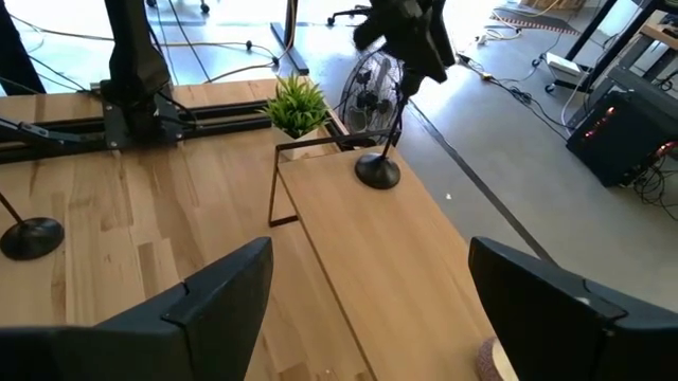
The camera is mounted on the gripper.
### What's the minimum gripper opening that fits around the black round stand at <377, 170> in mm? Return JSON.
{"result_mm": 65}

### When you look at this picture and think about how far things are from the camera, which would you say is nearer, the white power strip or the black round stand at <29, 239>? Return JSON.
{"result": "black round stand"}

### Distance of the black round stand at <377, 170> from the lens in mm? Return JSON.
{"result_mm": 495}

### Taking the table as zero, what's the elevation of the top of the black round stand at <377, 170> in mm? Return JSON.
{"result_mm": 166}

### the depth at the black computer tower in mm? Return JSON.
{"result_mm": 2278}

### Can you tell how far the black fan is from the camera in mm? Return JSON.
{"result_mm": 1805}

